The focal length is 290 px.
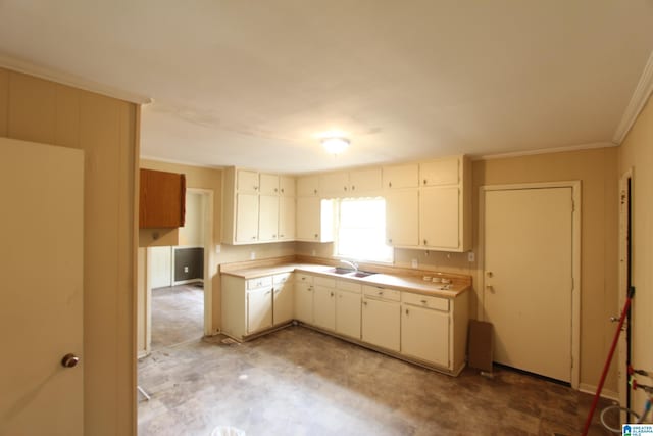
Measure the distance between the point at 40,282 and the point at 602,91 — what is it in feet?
10.7

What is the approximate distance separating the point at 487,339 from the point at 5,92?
4462mm

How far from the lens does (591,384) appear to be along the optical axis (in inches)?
117

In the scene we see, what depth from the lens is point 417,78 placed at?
1593mm

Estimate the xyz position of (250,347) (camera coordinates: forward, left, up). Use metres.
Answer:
(3.92, 1.01, -1.73)

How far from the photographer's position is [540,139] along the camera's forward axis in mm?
2789

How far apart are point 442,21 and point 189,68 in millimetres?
1225

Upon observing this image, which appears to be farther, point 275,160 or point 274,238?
point 274,238

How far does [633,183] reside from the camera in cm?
211

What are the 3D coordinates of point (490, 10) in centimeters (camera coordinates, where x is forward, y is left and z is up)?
(108, -60, 76)

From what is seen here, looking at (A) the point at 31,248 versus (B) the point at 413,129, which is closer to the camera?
(A) the point at 31,248

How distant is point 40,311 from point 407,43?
2.19m

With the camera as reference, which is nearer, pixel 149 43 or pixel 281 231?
pixel 149 43

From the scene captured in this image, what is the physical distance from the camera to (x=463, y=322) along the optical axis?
11.4ft

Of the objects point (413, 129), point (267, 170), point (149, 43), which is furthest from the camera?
point (267, 170)

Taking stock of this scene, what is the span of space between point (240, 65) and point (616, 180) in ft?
11.6

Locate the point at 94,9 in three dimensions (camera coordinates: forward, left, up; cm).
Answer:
(108, 86, 77)

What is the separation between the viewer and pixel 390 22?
3.77 feet

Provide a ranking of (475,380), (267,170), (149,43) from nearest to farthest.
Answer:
1. (149,43)
2. (475,380)
3. (267,170)

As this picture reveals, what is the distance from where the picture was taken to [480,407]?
2699mm

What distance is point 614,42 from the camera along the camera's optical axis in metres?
1.25

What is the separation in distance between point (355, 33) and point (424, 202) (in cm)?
284

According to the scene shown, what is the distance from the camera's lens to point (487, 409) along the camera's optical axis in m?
2.67
